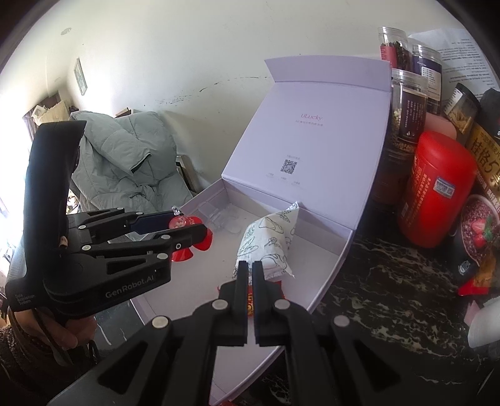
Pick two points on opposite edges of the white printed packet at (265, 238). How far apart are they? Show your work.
Actual size ~ 5.8 cm
Opposite edges: (243, 237), (291, 241)
Size in pixels = sqrt((291 - 243)**2 + (241 - 237)**2) = 48 px
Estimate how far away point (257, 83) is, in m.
0.42
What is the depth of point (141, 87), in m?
0.65
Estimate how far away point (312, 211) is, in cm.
22.1
